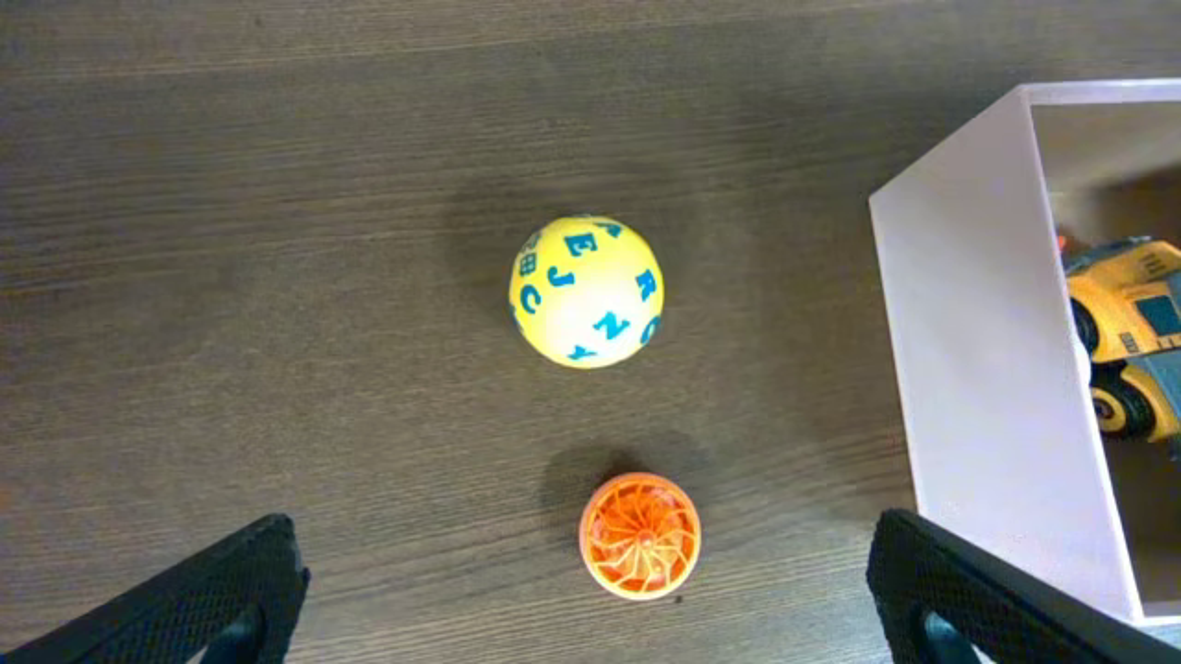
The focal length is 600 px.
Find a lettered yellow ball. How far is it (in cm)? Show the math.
Position in the image: (587, 283)
Edges: (510, 292), (663, 292)
Size in pixels = 663 - 510 = 153 px
Actual size ~ 6.3 cm
Distance from the camera = focal length * actual size / size in pixels = 600 * 6.3 / 153 = 24.7 cm
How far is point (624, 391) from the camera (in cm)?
28.9
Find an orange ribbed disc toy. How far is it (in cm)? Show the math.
Position in the image: (641, 522)
Edges: (640, 473), (640, 598)
Size in pixels = 598 - 473 = 125 px
Actual size ~ 5.1 cm
Distance from the camera = focal length * actual size / size in pixels = 600 * 5.1 / 125 = 24.5 cm
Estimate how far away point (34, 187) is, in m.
0.286
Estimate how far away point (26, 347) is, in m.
0.272
